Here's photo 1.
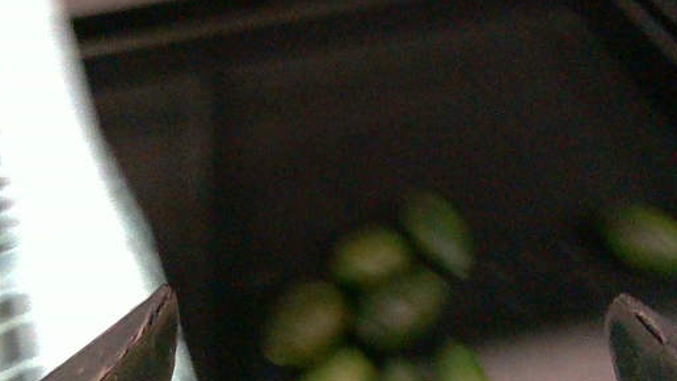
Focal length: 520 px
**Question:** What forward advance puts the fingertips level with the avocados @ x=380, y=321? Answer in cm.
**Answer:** 28 cm

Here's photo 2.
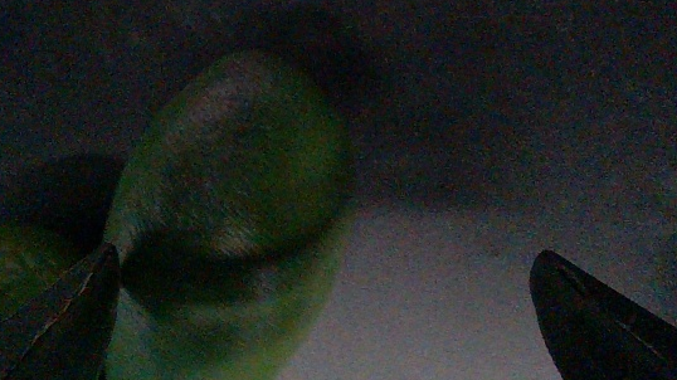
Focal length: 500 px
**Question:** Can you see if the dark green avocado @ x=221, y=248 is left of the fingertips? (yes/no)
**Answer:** Yes

